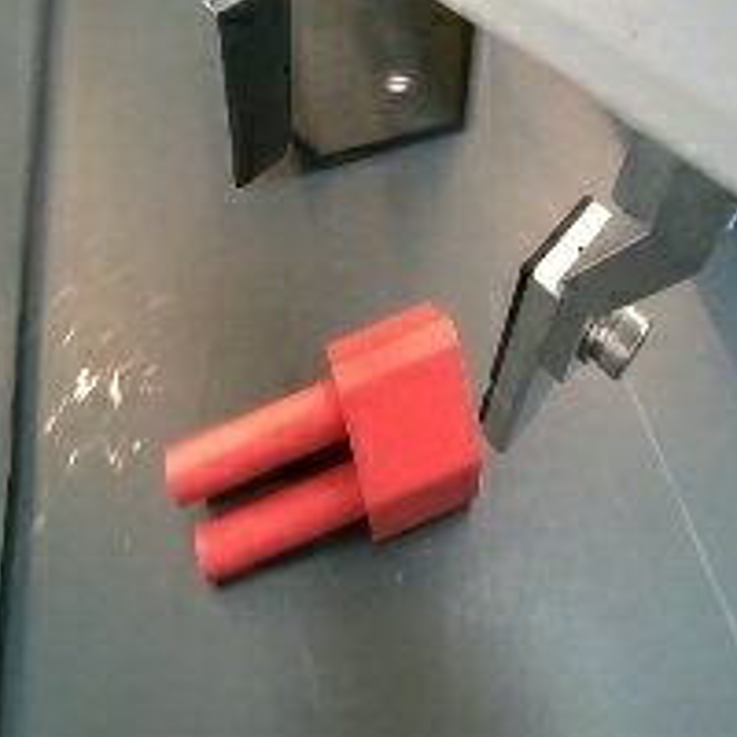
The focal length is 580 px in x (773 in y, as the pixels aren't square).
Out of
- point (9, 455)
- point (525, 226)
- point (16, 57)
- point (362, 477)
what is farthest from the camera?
point (16, 57)

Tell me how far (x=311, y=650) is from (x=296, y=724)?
1.8 cm

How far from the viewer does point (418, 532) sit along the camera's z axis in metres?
0.21

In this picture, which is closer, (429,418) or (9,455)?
(429,418)

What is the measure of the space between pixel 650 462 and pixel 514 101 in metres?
0.16

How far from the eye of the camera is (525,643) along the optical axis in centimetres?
19.9

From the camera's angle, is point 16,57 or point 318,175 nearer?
point 318,175

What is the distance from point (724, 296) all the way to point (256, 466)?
20.7cm

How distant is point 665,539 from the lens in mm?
213

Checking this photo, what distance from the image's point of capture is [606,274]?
0.337 ft

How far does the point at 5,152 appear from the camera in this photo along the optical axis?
0.28m

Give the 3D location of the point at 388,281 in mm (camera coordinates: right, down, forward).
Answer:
(9, -29, 263)

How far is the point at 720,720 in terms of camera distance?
18.8 cm

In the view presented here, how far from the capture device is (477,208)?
0.920 feet

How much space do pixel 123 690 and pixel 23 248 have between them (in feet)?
0.56

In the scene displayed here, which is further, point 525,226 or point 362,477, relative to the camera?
point 525,226

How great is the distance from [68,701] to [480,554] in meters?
0.15

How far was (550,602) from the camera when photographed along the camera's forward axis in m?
0.20

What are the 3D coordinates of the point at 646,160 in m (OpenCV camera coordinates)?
(0.045, -0.025, 0.096)

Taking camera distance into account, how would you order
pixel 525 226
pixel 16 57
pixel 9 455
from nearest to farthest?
pixel 9 455 < pixel 525 226 < pixel 16 57

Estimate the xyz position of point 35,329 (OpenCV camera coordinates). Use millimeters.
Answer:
(-154, -13, 256)

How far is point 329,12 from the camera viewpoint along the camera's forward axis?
337 millimetres

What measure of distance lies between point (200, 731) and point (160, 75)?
0.27 m
